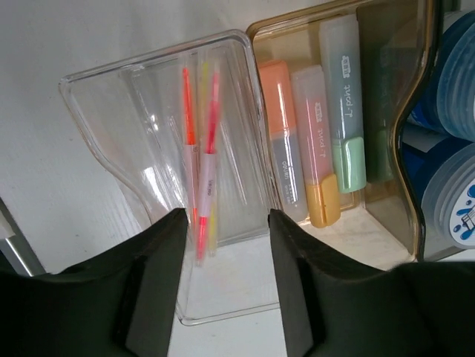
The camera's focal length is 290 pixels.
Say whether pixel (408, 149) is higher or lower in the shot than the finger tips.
higher

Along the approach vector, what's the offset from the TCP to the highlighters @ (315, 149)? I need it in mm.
about 58 millimeters

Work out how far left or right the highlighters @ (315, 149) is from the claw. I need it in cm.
5.7 centimeters right

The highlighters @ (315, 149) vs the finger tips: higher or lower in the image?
higher

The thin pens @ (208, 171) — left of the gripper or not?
yes

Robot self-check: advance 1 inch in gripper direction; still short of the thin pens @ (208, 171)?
yes

